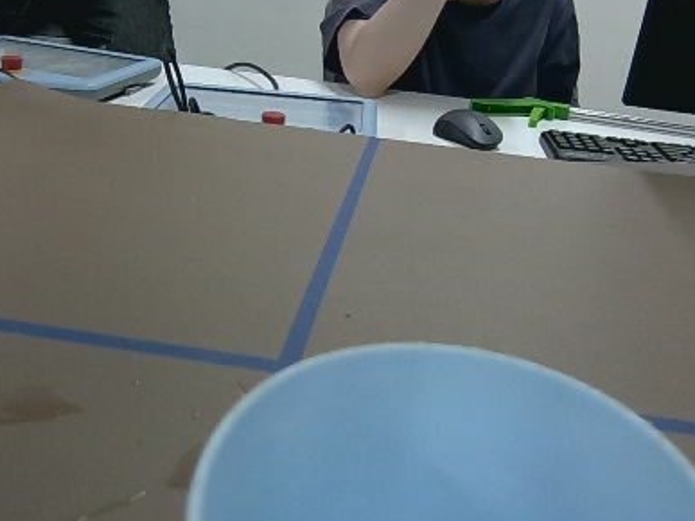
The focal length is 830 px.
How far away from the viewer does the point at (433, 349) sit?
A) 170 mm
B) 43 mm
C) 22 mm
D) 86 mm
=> A
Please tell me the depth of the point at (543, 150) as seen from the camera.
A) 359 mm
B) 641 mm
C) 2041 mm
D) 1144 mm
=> D
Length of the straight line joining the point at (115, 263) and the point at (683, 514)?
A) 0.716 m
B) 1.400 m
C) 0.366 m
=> C
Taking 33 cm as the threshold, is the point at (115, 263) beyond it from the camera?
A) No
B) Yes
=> B
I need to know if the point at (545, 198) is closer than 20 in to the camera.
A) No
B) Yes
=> A
